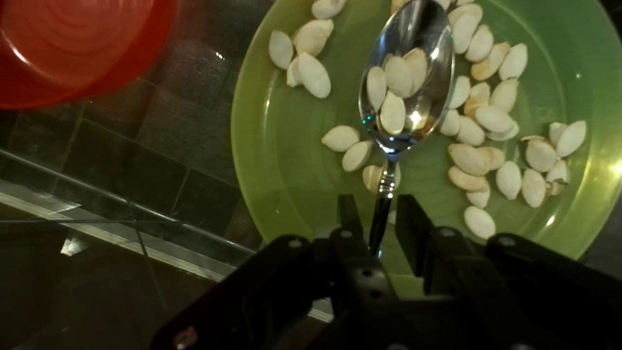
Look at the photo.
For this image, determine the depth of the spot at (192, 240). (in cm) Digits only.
95.2
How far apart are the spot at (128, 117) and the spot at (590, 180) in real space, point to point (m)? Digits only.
0.992
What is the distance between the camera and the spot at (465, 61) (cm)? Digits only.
18.1
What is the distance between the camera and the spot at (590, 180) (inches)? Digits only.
7.2
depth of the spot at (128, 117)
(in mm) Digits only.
934
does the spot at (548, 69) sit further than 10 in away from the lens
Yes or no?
No.
